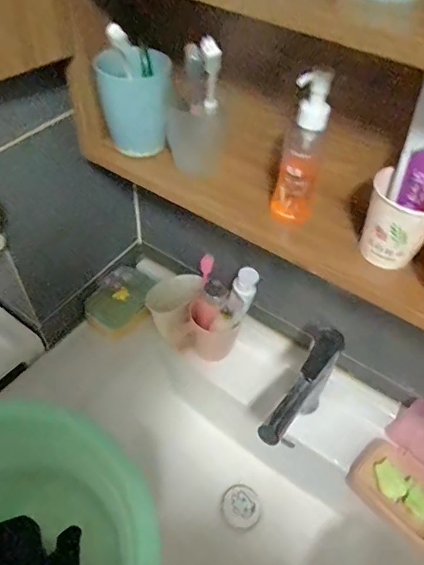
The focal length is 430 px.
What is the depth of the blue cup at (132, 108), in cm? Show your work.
Edge pixels: (132, 46), (132, 157)
Real size ≈ 13.1 cm
Apparent size = 157 - 46 = 111 px
Depth = focal length * real size / apparent size = 430 * 13.1 / 111 = 50.7 cm
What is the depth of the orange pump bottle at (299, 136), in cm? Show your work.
Edge pixels: (319, 67), (286, 221)
Real size ≈ 15.4 cm
Apparent size = sqrt((319 - 286)^2 + (221 - 67)^2) = 157 px
Depth = focal length * real size / apparent size = 430 * 15.4 / 157 = 42.2 cm
